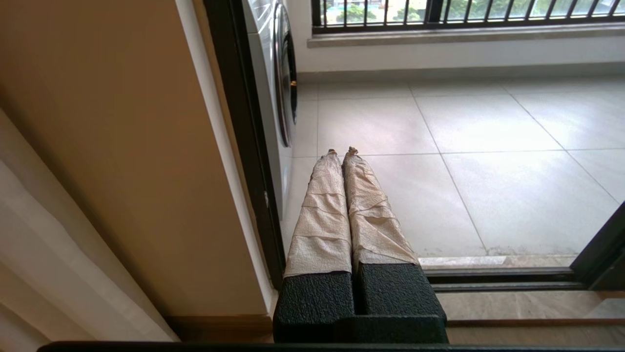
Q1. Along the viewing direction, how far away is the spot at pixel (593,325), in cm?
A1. The depth is 89.6 cm.

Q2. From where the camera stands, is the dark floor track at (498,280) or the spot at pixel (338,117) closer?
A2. That would be the dark floor track at (498,280).

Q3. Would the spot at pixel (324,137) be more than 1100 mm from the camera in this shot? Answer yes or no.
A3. Yes

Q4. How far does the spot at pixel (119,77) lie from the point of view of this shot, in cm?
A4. Around 46.9 cm.

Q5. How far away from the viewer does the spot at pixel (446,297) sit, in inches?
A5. About 38.3 in.

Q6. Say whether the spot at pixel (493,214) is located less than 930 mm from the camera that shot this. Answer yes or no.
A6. No

